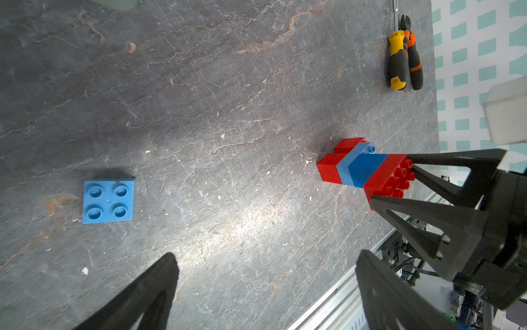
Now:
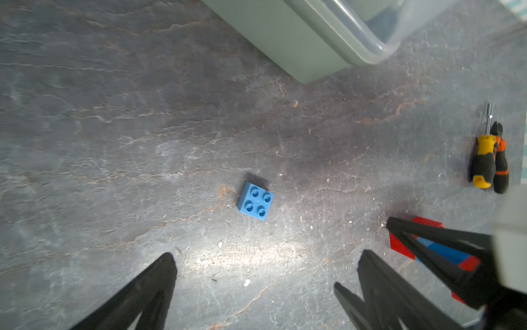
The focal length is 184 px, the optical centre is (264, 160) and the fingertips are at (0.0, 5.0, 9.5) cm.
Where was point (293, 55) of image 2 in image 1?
out of view
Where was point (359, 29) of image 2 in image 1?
out of view
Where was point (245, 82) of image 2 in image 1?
[14, 31]
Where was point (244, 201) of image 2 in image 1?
[84, 208]
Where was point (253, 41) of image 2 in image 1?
out of view
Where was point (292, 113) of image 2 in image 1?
[131, 63]
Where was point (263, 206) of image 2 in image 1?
[121, 202]
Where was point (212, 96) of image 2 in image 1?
out of view
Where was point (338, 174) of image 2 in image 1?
[235, 124]
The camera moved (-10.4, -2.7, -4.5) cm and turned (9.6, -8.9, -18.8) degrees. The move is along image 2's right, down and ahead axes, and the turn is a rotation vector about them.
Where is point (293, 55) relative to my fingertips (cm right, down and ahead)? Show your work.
Same point in image 1: out of view, so can't triangulate
Depth ≈ 19.4 cm
Right of the camera ≈ 3.0 cm
Down from the camera ≈ -10.3 cm
From the fingertips = (right, down, depth) - fingertips = (3.0, -10.3, 19.4) - (0.0, 5.0, 9.5) = (3.0, -15.3, 9.9) cm
Between the fingers? no
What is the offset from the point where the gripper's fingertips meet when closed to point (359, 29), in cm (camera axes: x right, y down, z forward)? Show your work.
Same point in image 1: out of view, so can't triangulate
Depth ≈ 13.2 cm
Right of the camera ≈ 6.8 cm
Down from the camera ≈ -8.8 cm
From the fingertips = (right, down, depth) - fingertips = (6.8, -8.8, 13.2) - (0.0, 5.0, 9.5) = (6.8, -13.8, 3.7) cm
Between the fingers? no
